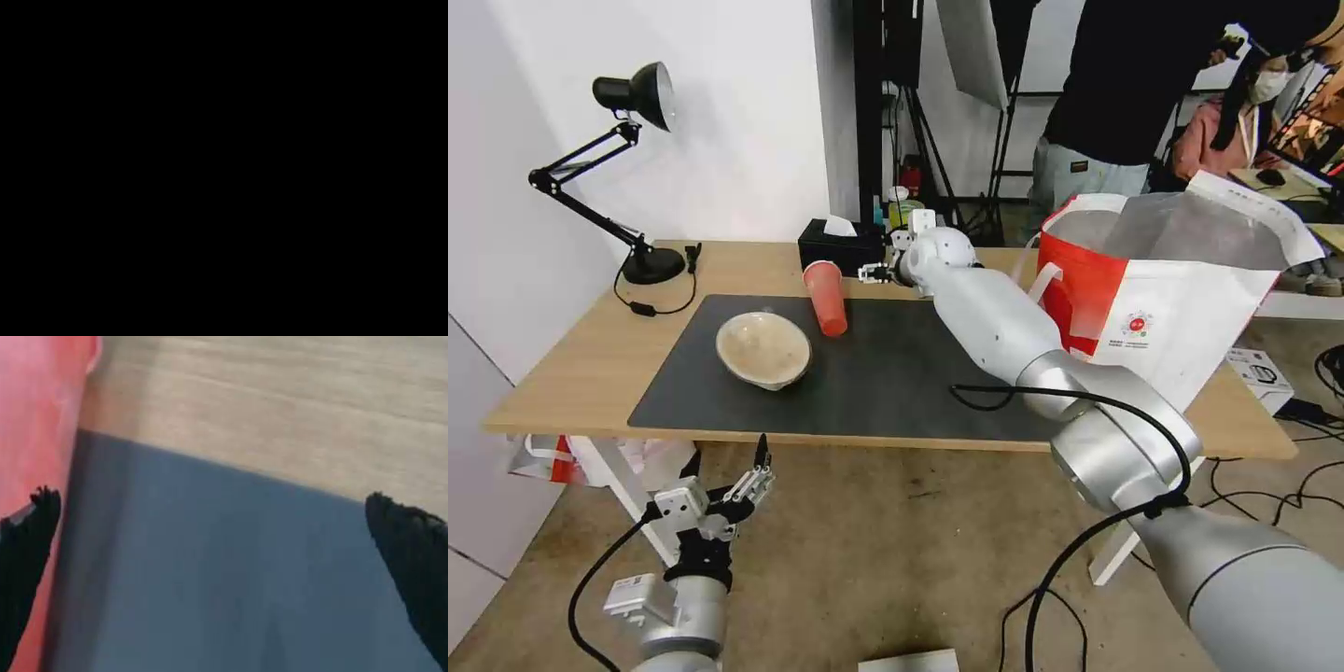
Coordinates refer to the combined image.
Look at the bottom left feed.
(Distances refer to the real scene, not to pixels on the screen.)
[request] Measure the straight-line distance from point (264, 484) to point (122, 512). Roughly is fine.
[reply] 80 mm
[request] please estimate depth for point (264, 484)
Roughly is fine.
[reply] 209 mm
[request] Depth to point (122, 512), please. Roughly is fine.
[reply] 209 mm
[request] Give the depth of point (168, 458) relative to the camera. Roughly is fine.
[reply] 219 mm
